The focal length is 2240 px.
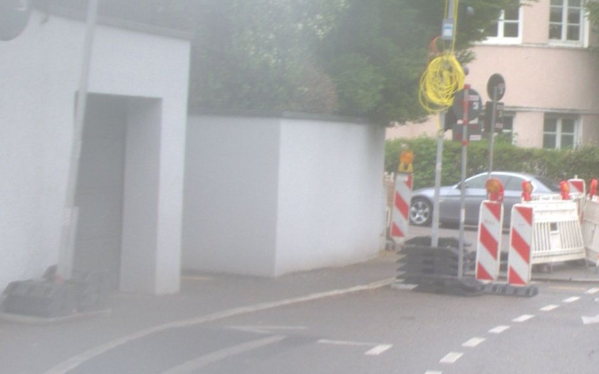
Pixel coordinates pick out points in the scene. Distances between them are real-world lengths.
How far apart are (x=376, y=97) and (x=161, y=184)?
7544 mm

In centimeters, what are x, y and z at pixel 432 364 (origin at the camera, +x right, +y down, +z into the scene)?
(106, 141, 1782)

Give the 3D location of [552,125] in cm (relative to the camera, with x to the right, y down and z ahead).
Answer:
(628, -151, 5531)

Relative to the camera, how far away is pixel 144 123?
23.9m

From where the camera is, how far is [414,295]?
26.8 meters

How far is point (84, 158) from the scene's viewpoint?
2118 centimetres

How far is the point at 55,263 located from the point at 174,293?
3.55 m

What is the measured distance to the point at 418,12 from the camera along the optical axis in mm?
32228

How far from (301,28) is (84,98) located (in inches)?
312

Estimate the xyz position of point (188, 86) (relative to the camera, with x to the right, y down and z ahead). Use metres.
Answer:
(-1.18, -1.07, 24.06)

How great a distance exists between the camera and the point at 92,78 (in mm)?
21391

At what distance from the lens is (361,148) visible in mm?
31179

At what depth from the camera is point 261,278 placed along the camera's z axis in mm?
27506

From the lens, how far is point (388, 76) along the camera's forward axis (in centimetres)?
3106

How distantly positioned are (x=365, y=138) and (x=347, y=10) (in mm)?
2691

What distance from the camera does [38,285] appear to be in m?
19.4

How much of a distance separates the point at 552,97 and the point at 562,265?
2283cm

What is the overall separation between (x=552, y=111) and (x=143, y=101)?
1273 inches
